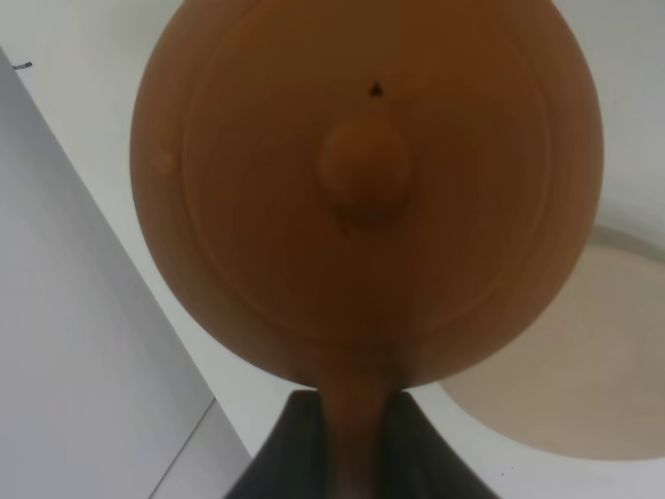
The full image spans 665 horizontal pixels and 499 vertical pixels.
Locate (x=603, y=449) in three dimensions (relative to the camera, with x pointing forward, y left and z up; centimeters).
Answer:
(25.4, -10.8, -8.0)

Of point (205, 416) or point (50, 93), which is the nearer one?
point (50, 93)

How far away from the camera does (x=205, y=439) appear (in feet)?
1.049

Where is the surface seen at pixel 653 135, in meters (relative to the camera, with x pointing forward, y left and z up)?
(0.193, -0.097, 0.034)

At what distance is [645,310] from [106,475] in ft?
0.744

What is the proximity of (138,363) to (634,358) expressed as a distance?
0.684 feet

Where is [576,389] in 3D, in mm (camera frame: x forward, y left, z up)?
(240, -92, -53)

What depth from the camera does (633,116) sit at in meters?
0.191

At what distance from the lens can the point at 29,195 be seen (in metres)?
0.263

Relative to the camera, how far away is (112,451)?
0.924ft

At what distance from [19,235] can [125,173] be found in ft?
0.183

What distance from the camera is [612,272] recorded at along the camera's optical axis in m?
0.205

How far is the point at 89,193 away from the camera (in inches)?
10.72

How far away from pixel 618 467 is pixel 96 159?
24.8 centimetres

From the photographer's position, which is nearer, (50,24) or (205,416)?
(50,24)

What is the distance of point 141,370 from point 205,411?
4.4 centimetres

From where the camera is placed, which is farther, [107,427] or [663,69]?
[107,427]

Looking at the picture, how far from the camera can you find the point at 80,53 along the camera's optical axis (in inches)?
8.59

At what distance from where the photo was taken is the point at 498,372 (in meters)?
0.250

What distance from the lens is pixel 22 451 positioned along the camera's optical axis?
255 millimetres

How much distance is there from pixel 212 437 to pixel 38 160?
0.515 ft
